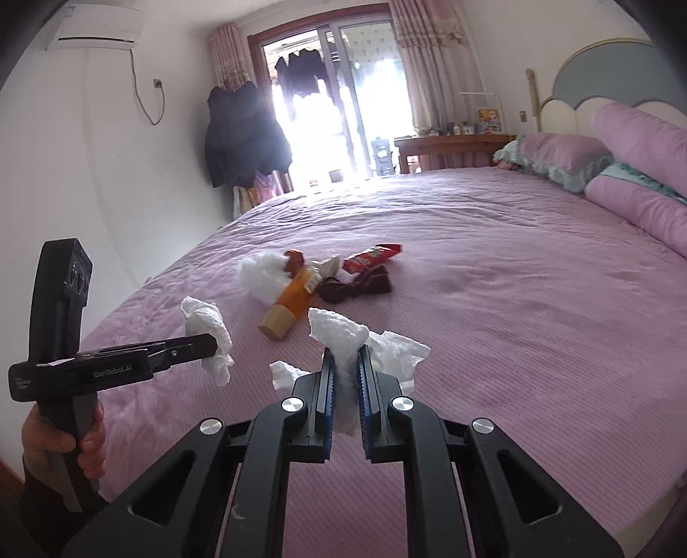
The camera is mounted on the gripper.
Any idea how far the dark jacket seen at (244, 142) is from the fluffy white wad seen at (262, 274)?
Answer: Somewhere around 2090mm.
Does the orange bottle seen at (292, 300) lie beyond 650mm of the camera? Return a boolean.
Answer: False
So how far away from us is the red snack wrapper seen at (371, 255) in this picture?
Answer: It's about 407mm away.
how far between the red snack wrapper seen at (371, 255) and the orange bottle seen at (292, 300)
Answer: I get 148mm.
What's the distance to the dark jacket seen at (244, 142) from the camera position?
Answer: I'd estimate 1892mm.
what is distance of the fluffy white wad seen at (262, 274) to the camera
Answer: Roughly 362mm from the viewpoint.
